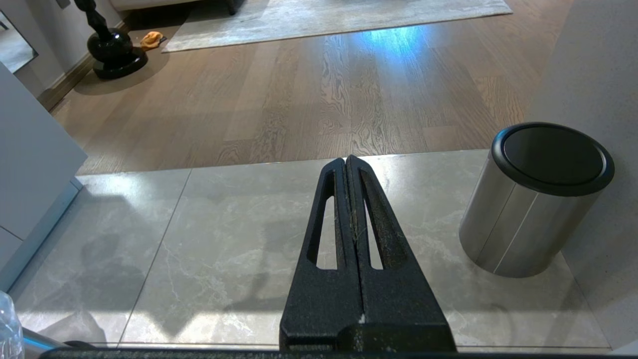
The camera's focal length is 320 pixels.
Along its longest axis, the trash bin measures fourteen inches.
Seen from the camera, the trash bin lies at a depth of twenty-three inches.
